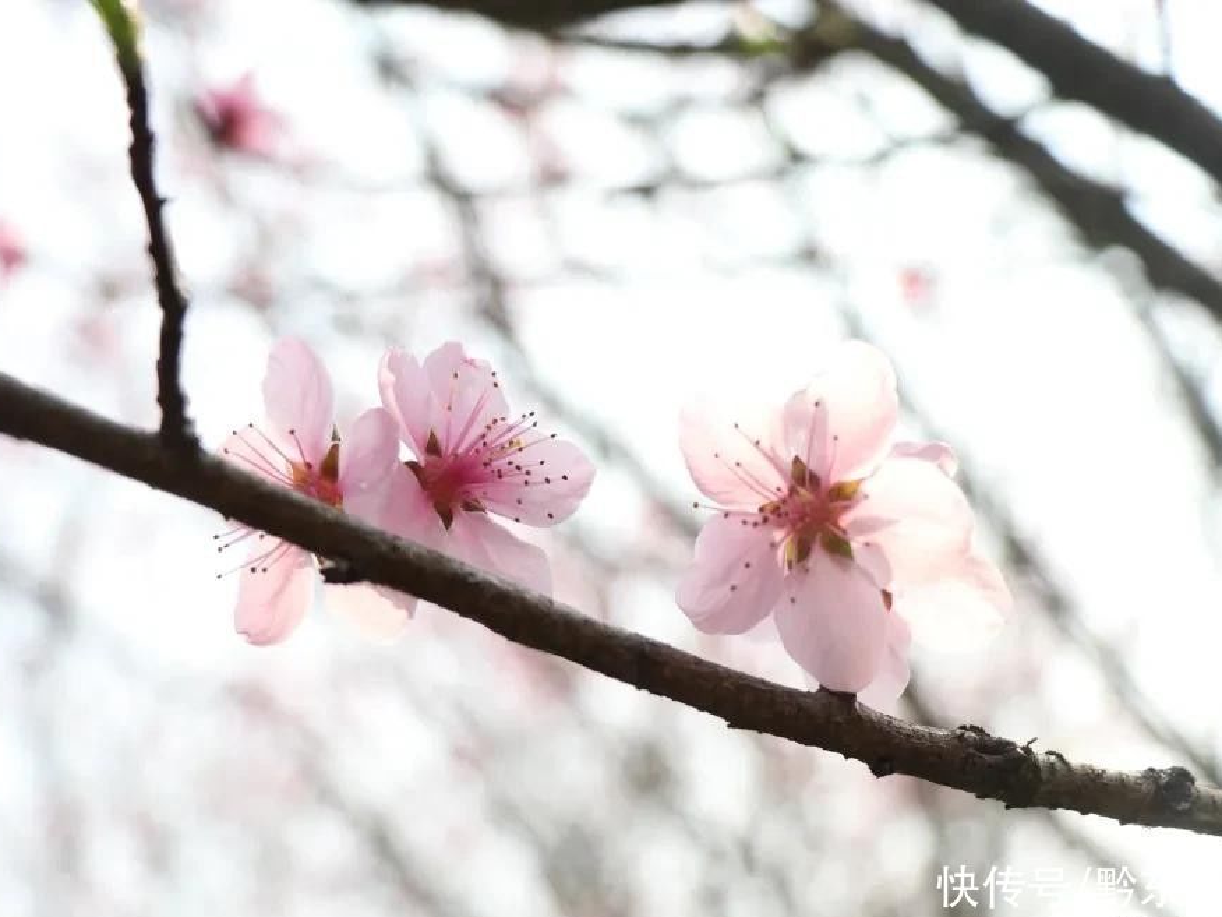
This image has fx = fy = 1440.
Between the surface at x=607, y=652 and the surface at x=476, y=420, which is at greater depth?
The surface at x=476, y=420 is more distant.
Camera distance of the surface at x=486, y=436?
That's 16.4 cm.
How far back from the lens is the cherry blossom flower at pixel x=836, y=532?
Its depth is about 15.7 cm.
